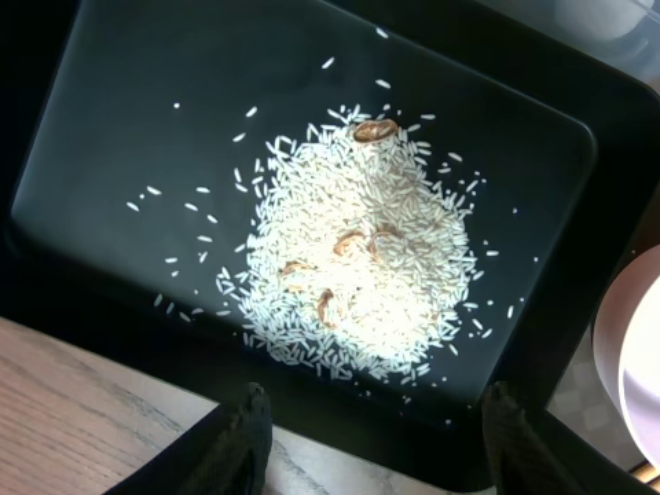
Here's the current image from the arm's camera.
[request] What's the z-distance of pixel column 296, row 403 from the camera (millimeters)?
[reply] 207 millimeters
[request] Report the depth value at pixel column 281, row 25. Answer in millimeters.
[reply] 207 millimeters
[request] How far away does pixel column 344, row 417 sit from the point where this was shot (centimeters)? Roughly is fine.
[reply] 21 centimeters
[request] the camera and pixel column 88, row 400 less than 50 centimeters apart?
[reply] Yes
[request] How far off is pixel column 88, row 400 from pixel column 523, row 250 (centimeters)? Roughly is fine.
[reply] 23 centimeters
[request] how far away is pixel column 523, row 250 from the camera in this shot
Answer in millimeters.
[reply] 212 millimeters
